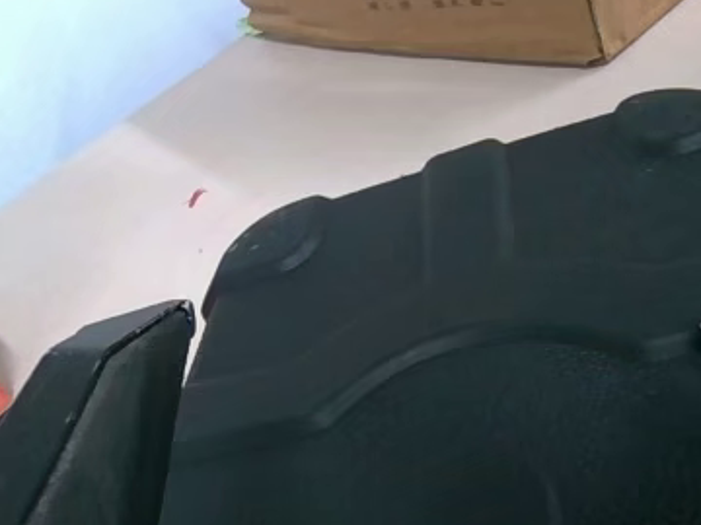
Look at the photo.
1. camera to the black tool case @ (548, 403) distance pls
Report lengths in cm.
10.1
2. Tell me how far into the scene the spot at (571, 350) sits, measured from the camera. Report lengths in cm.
10.7
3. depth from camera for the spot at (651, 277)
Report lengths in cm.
11.2
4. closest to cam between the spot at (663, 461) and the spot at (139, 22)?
spot at (663, 461)
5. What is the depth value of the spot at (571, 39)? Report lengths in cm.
29.1
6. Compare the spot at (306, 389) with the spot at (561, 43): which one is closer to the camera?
spot at (306, 389)
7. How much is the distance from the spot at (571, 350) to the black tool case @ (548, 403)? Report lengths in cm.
0.9
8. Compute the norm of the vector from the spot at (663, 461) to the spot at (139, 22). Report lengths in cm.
60.2
